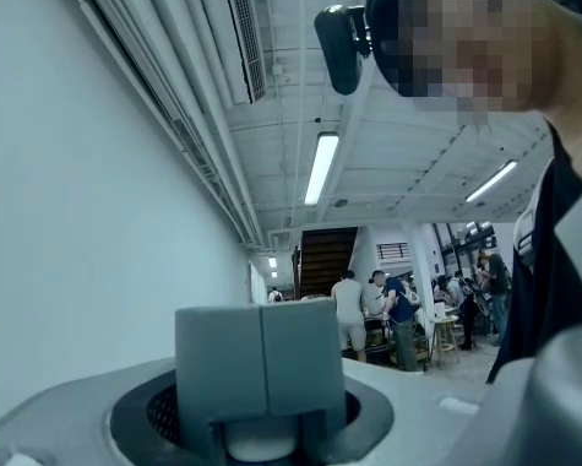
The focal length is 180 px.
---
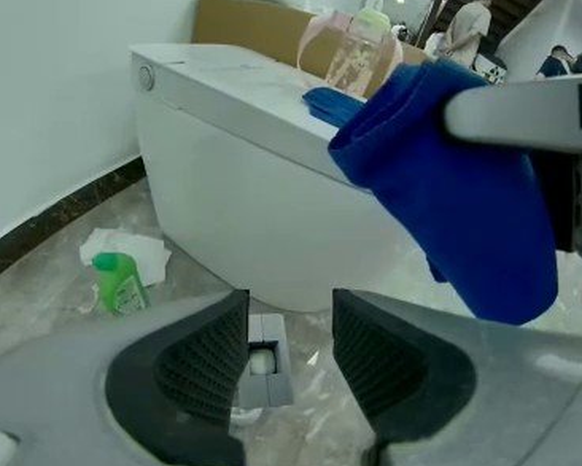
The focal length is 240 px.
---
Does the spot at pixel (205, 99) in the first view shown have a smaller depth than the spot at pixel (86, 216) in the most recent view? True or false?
false
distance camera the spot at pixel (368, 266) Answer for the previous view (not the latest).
389 centimeters
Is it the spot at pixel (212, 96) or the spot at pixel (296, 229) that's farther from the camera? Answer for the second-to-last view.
the spot at pixel (296, 229)
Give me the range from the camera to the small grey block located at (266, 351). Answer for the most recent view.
20 centimeters
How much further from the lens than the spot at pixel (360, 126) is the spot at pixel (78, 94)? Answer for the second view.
31 centimeters
